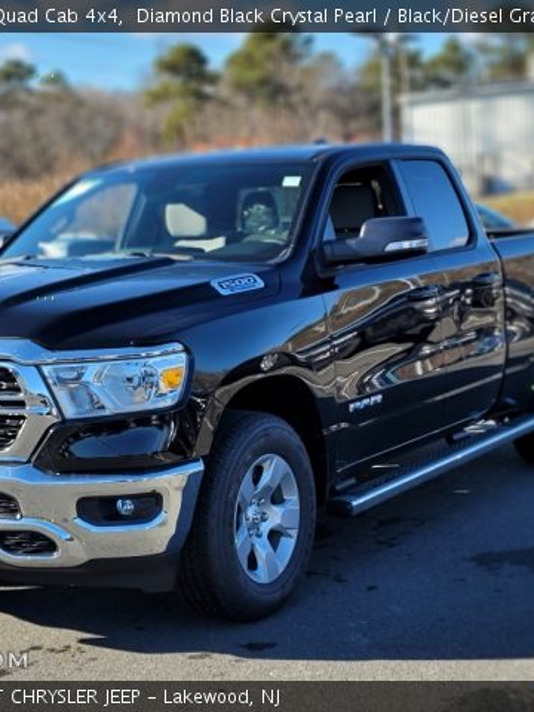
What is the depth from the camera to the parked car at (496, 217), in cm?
900.0
